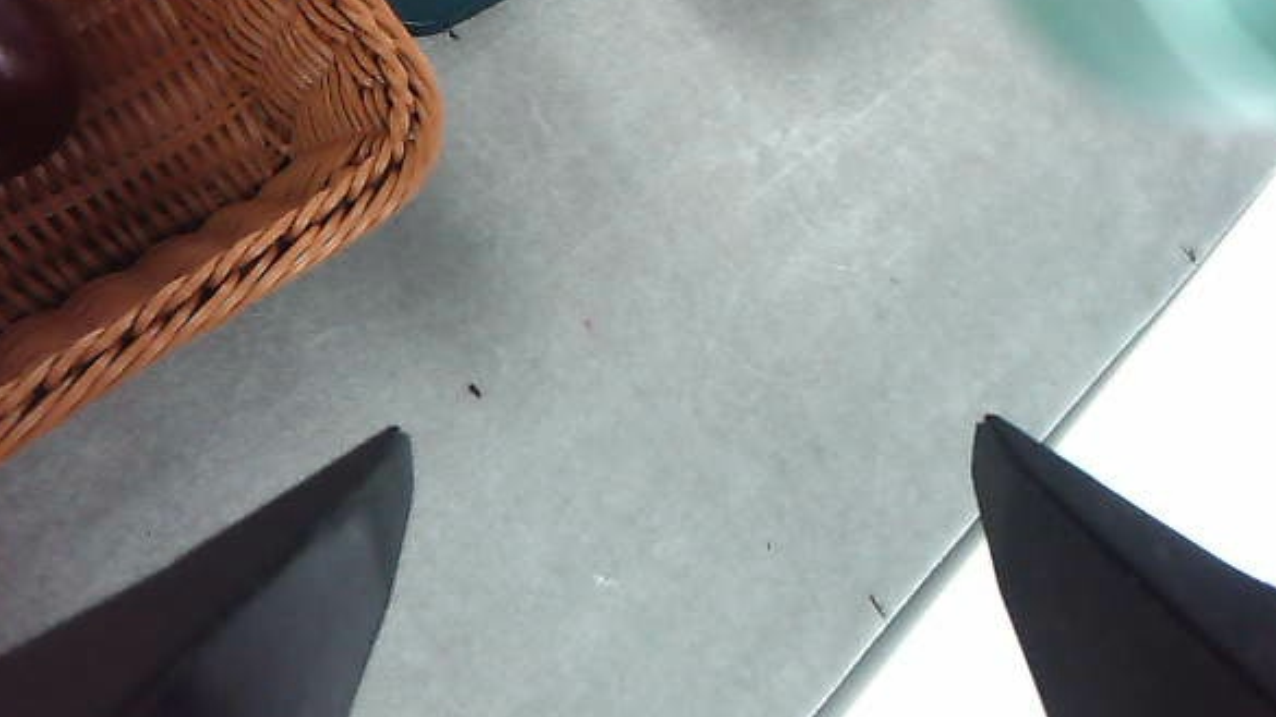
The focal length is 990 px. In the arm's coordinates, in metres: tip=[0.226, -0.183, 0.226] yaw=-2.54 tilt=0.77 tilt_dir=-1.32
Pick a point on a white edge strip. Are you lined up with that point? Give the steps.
White edge strip: pixel (1205, 517)
Spot straight below the gripper: (491, 529)
Error right in the picture ≈ 0.291 m
Error up in the picture ≈ 0.008 m
Picture right, in the arm's axes = (cos(yaw), sin(yaw)) = (cos(-2.54), sin(-2.54)) = (-0.824, -0.566)
Picture up, in the arm's axes = (-sin(yaw), cos(yaw)) = (0.566, -0.824)
Move = error right × picture right + error up × picture up = 0.291 × (-0.824, -0.566) + 0.008 × (0.566, -0.824) = (-0.235, -0.171) m
Target = tip + move = (0.226, -0.183) + (-0.235, -0.171) = (-0.009, -0.354) m
Length of the move = √((-0.235)² + (-0.171)²) = 0.291 m
Lined up (within 0.02 m)? 0.291 ≥ 0.02, so no
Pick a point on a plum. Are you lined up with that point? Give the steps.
Plum: pixel (16, 86)
Spot straight below the gripper: (491, 529)
Error right in the picture ≈ -0.128 m
Error up in the picture ≈ 0.098 m
Picture right, in the arm's axes = (cos(yaw), sin(yaw)) = (cos(-2.54), sin(-2.54)) = (-0.824, -0.566)
Picture up, in the arm's axes = (-sin(yaw), cos(yaw)) = (0.566, -0.824)
Move = error right × picture right + error up × picture up = -0.128 × (-0.824, -0.566) + 0.098 × (0.566, -0.824) = (0.161, -0.008) m
Target = tip + move = (0.226, -0.183) + (0.161, -0.008) = (0.387, -0.191) m
Length of the move = √(0.161² + (-0.008)²) = 0.161 m
Lined up (within 0.02 m)? 0.161 ≥ 0.02, so no
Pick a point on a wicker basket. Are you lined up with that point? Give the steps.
Wicker basket: pixel (269, 125)
Spot straight below the gripper: (491, 529)
Error right in the picture ≈ -0.077 m
Error up in the picture ≈ 0.115 m
Picture right, in the arm's axes = (cos(yaw), sin(yaw)) = (cos(-2.54), sin(-2.54)) = (-0.824, -0.566)
Picture up, in the arm's axes = (-sin(yaw), cos(yaw)) = (0.566, -0.824)
Move = error right × picture right + error up × picture up = -0.077 × (-0.824, -0.566) + 0.115 × (0.566, -0.824) = (0.129, -0.051) m
Target = tip + move = (0.226, -0.183) + (0.129, -0.051) = (0.355, -0.234) m
Length of the move = √(0.129² + (-0.051)²) = 0.139 m
Lined up (within 0.02 m)? 0.139 ≥ 0.02, so no
